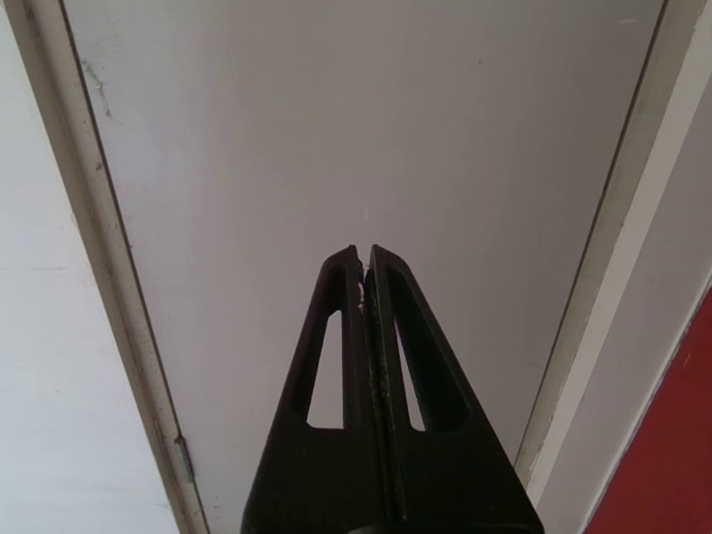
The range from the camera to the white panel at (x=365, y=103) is 20.8 inches.
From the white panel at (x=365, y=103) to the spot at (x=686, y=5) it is 11.1 inches.
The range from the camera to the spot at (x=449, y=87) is 20.7 inches.
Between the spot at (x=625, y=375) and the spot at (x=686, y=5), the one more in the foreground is the spot at (x=686, y=5).
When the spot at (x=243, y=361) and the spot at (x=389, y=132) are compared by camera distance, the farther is the spot at (x=243, y=361).
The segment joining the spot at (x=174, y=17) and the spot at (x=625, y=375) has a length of 25.8 inches.
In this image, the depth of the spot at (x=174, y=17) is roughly 18.6 inches.
